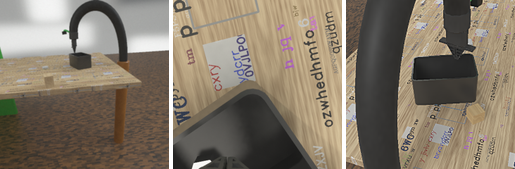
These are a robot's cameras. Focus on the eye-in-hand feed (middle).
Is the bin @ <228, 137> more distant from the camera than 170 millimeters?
yes
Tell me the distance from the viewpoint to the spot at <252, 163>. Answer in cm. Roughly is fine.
23 centimeters
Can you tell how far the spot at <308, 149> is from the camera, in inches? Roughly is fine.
9 inches
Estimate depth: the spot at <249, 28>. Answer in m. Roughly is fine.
0.22 meters
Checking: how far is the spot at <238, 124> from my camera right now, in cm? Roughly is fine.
22 centimeters
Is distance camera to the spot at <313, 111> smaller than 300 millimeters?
yes
